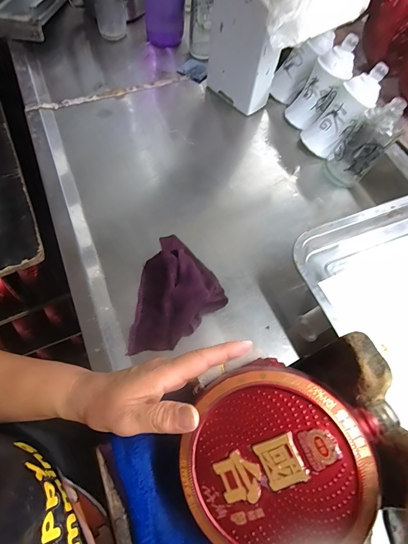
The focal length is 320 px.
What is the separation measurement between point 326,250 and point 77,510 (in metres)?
0.388

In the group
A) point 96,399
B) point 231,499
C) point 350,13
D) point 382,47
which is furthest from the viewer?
point 382,47

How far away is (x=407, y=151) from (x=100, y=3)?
22.61 inches

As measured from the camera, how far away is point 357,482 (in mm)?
206

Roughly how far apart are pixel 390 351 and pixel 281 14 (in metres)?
0.359

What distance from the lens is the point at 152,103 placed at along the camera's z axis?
0.581m

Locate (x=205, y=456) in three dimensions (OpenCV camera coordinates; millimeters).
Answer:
(0, 137, 228)

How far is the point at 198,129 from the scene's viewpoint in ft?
1.964

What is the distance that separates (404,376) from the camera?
1.075 ft

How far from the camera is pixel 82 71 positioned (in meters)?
0.636

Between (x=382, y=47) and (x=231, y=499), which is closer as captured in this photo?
(x=231, y=499)

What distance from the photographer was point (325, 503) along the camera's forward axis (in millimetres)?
205

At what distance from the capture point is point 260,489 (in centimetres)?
21.4

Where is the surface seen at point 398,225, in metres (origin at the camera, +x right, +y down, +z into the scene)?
(0.232, -0.052, 0.427)

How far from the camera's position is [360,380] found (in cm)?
24.9

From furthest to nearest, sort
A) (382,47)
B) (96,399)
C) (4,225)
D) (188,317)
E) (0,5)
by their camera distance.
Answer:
(0,5) → (382,47) → (4,225) → (188,317) → (96,399)

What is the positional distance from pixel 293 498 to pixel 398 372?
183mm

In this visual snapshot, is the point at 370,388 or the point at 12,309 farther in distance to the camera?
the point at 12,309

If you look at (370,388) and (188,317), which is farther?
(188,317)

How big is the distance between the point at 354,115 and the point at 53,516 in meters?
0.582

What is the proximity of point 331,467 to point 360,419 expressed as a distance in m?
0.044

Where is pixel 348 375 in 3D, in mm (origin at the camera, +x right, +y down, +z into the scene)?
(110, 82, 257)

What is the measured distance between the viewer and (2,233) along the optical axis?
48.5 centimetres
